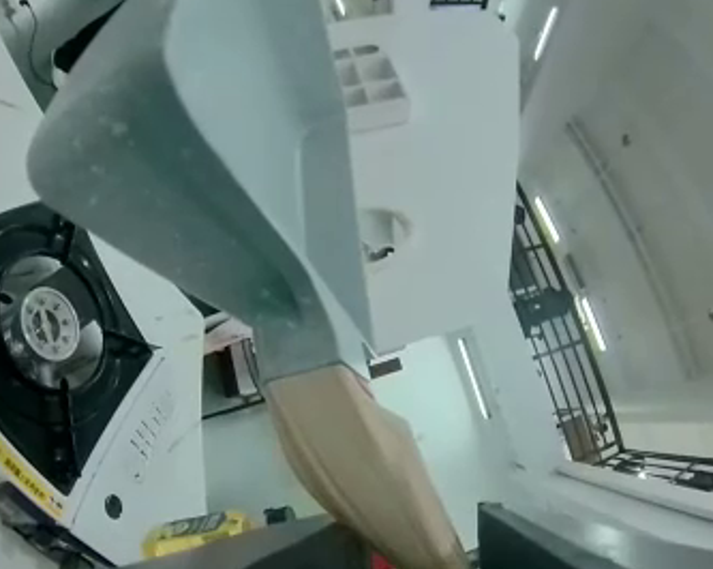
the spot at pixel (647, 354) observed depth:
4.62 m
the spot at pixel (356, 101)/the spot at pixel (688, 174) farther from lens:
the spot at pixel (688, 174)
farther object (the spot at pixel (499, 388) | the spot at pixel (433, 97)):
the spot at pixel (499, 388)
